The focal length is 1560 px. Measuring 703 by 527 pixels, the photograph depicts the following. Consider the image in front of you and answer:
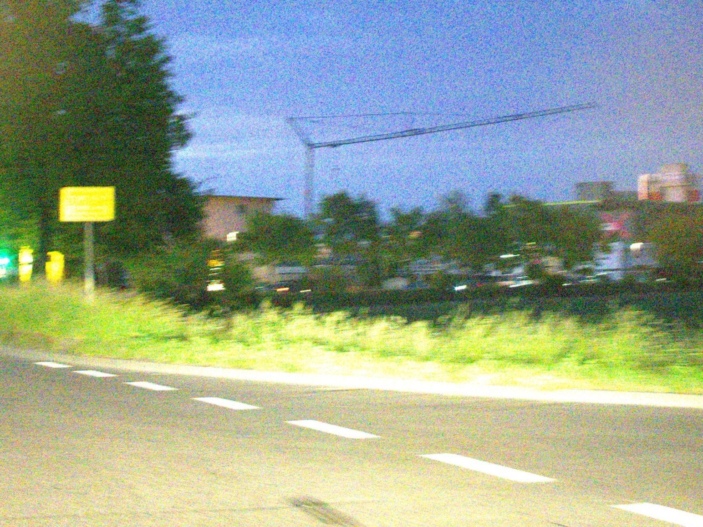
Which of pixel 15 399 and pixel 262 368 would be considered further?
pixel 262 368

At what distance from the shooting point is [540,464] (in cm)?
1112

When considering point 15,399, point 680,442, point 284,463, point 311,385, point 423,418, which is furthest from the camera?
point 311,385

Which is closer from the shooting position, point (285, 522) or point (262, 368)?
point (285, 522)

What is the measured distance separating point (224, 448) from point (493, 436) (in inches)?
89.6

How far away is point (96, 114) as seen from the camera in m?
40.6

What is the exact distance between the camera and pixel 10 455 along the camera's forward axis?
1215 centimetres

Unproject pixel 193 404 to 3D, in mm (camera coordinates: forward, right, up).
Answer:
(16478, -1668, -1482)

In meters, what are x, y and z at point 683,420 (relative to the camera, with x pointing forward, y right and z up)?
(14.02, 2.96, -1.39)

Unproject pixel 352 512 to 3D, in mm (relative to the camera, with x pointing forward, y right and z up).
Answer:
(9203, 3, -1457)

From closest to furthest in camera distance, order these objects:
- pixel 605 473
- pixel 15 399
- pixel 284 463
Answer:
1. pixel 605 473
2. pixel 284 463
3. pixel 15 399

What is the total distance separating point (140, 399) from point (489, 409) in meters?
4.12

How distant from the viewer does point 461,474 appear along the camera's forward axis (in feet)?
34.5

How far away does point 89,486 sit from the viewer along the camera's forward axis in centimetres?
1047

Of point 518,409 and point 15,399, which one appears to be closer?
point 518,409

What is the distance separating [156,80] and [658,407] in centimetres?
2780

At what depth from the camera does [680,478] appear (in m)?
10.4

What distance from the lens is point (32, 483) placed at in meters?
10.6

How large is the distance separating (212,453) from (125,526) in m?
3.30

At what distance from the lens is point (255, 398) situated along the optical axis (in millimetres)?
17039

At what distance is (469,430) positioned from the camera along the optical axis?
44.4 ft

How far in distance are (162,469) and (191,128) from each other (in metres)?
35.0

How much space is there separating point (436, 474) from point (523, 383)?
5944 mm
